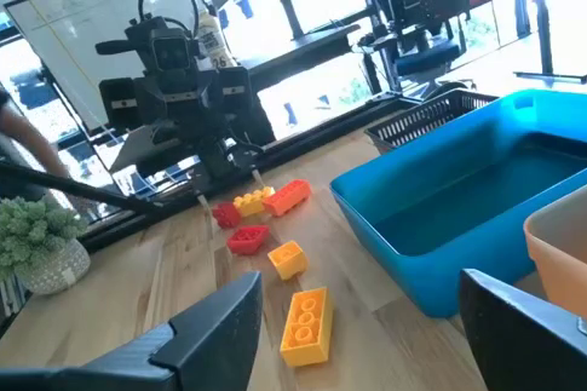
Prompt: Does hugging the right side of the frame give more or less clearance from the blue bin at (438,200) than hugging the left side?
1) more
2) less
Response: 2)

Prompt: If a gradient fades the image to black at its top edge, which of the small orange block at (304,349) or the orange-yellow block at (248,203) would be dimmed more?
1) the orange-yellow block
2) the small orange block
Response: 1)

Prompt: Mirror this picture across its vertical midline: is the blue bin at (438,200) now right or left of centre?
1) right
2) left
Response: 2)

